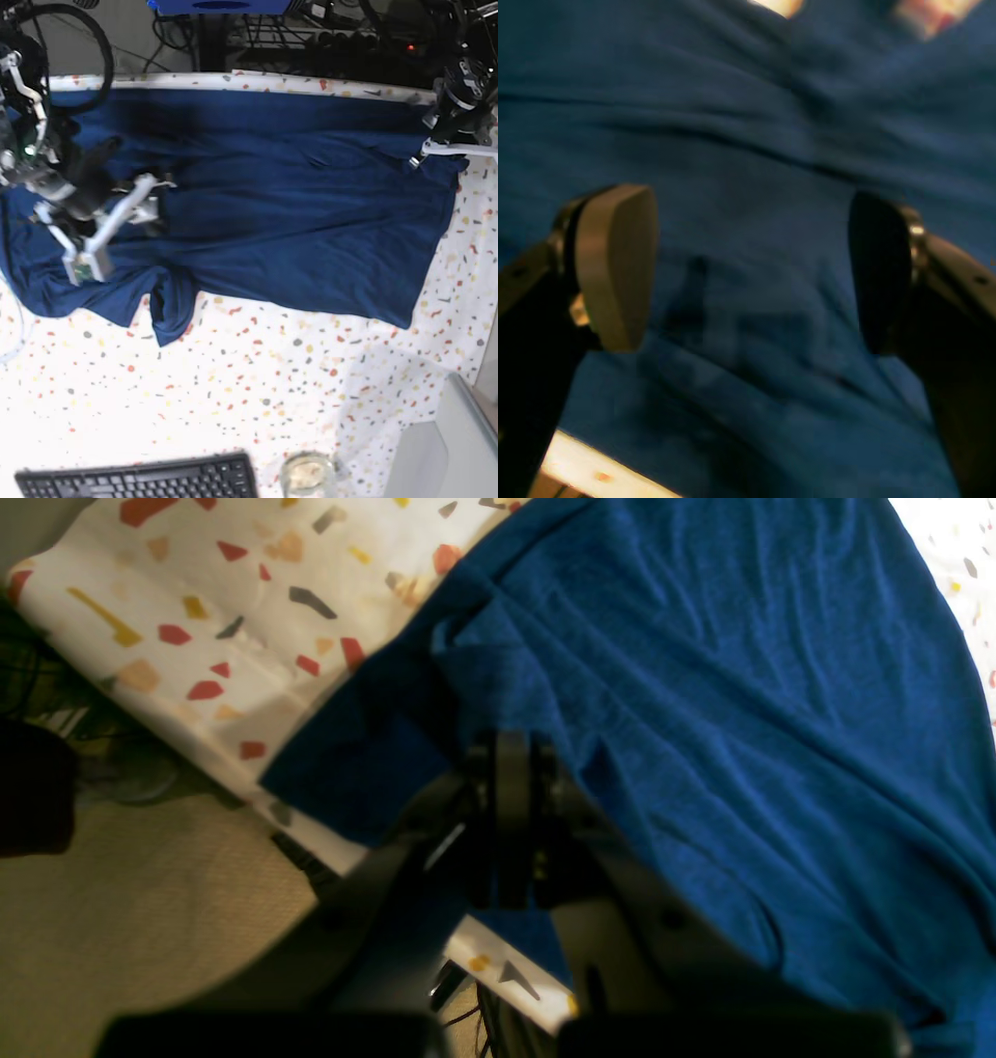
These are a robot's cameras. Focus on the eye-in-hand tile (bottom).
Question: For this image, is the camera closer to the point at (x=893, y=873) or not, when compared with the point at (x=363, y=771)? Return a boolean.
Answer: false

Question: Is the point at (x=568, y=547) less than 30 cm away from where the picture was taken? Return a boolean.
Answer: true

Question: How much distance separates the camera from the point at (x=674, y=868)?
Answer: 21.1 cm

